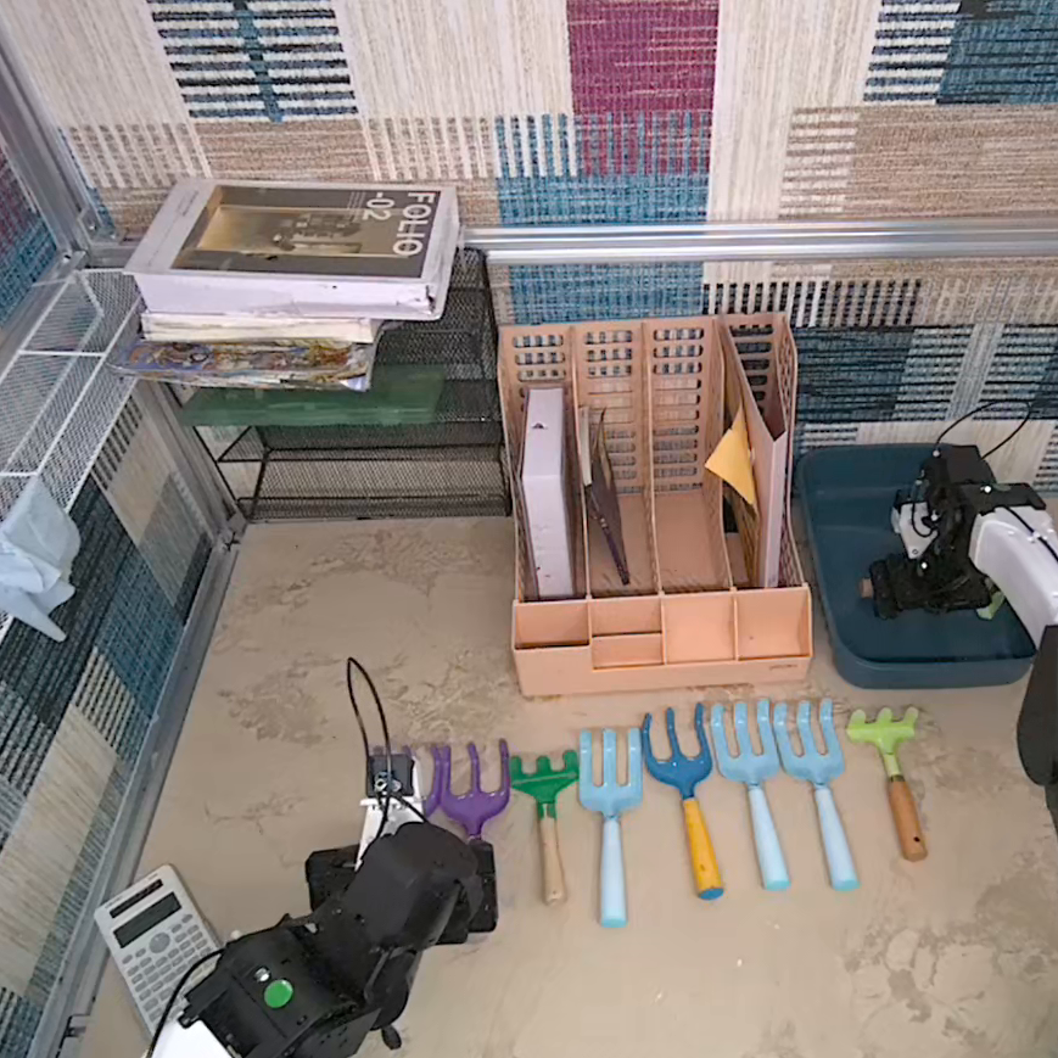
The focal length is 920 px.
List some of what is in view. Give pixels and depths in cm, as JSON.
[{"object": "black mesh shelf rack", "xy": [426, 424], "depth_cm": 96.8}, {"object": "green folder on shelf", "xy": [391, 397], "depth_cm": 103.2}, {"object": "crumpled plastic bag", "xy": [24, 571], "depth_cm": 67.2}, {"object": "white grey book", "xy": [547, 464], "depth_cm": 98.4}, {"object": "white folio book", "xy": [306, 250], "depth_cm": 84.6}, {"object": "pink plastic desk organizer", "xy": [634, 479], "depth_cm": 122.3}]
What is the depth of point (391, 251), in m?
0.85
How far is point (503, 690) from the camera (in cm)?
105.5
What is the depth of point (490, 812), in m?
0.95
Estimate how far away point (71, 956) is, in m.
0.92
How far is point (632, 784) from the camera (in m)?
0.97
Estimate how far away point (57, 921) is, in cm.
91.4
